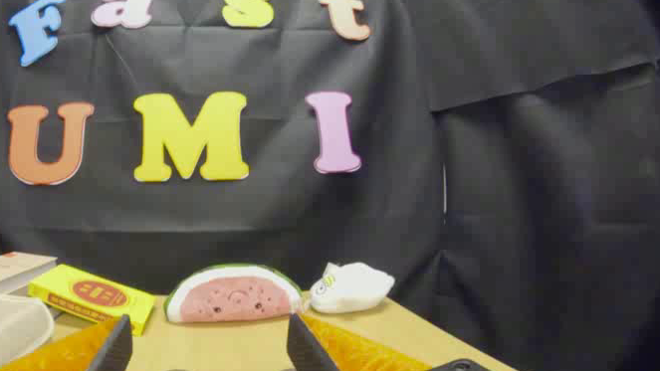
1. If you measured straight from the surface at (x=80, y=238) to the watermelon-slice plushie at (x=232, y=293) with a ruler, what would you get?
That's roughly 572 mm.
2. Which one's nearer, the bench at (x=229, y=354) or the watermelon-slice plushie at (x=232, y=293)?
The bench is nearer.
3. From the camera's point of view, is the surface at (x=60, y=284) or the surface at (x=112, y=205) farther away?
The more distant is the surface at (x=112, y=205).
4. Is the yellow carton at (x=91, y=296) more in the foreground than the surface at (x=272, y=0)? Answer yes or no.
Yes
5. Is the surface at (x=260, y=15) further back in the scene than the pale flat box at (x=4, y=271)? Answer yes or no.
Yes
6. What's the range from the camera to the surface at (x=444, y=286)?
It's about 1117 mm away.
7. Depth reading at the surface at (x=298, y=28)?
I'd estimate 1065 mm.
8. What is the direct line distance between the yellow carton at (x=91, y=296) and the bench at (x=229, y=354)?
roughly 322 mm
